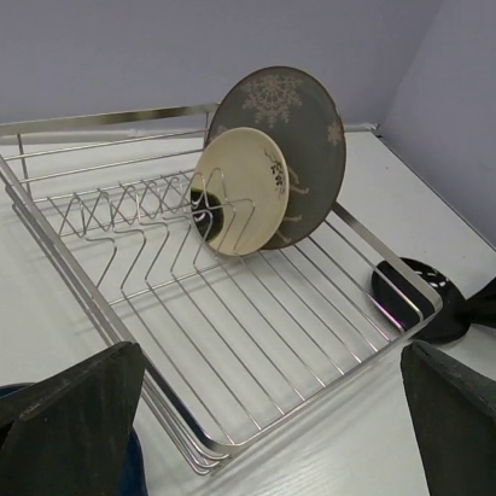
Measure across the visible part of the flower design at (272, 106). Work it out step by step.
Actual span: about 5.7 cm
Opposite edges: (272, 75), (272, 127)
Span in the image = 127 - 75 = 52 px
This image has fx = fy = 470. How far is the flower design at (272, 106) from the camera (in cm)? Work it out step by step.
Depth = focal length * actual span / span in the image = 470 * 5.7 / 52 = 51.5 cm
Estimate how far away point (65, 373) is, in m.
0.112
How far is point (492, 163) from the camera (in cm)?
86.9
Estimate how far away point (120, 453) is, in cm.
13.0
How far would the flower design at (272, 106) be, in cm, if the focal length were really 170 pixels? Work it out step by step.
Depth = focal length * actual span / span in the image = 170 * 5.7 / 52 = 18.6 cm
